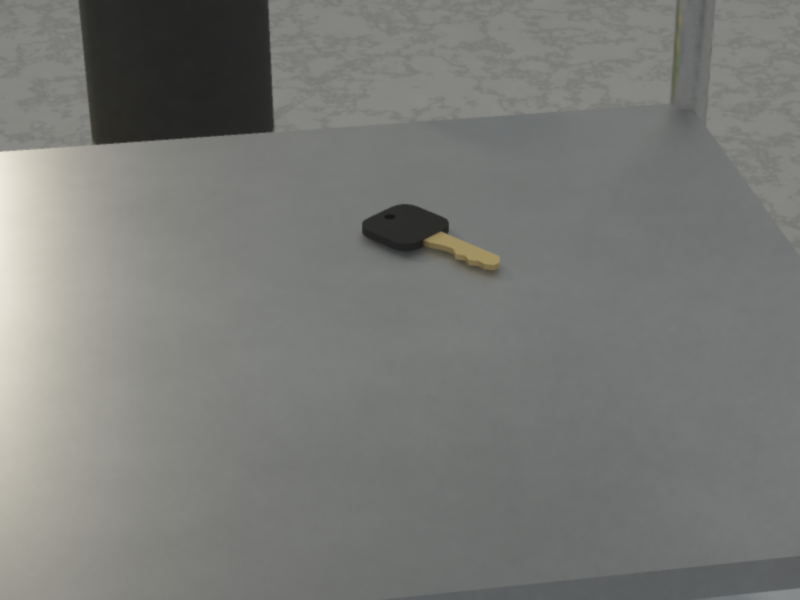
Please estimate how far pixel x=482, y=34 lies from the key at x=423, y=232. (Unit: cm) roughly 296.0 cm
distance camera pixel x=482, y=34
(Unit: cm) roughly 357.0 cm
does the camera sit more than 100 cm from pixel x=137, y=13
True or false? false
